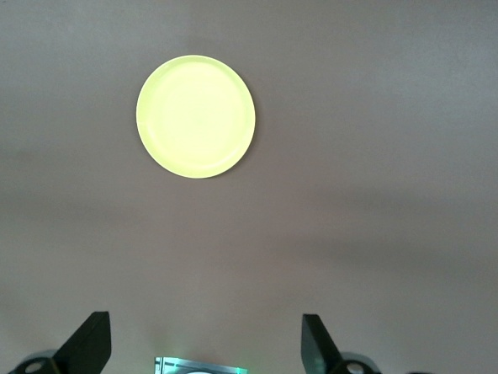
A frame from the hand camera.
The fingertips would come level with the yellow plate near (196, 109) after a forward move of 368 mm.
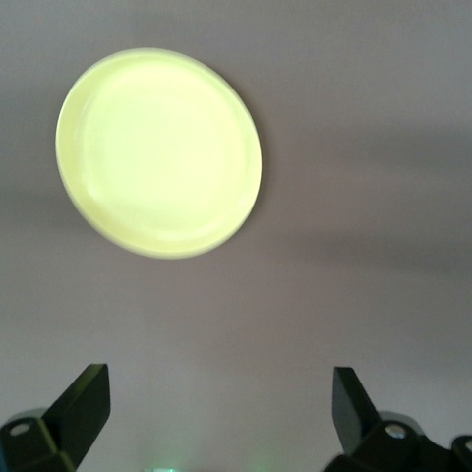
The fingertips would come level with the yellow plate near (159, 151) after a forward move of 198 mm.
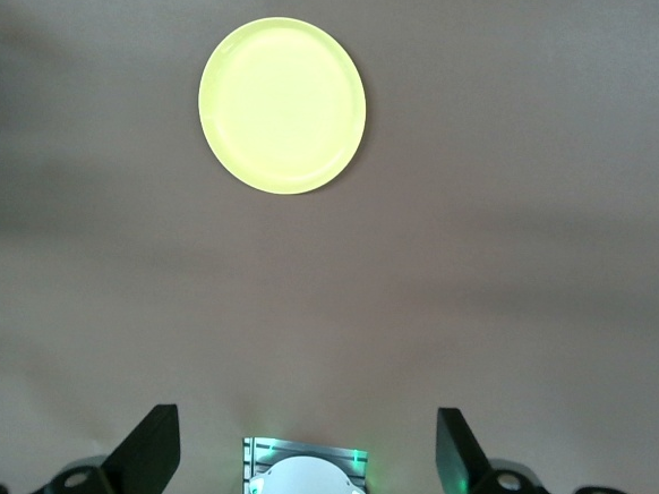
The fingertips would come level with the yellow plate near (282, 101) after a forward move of 350 mm.
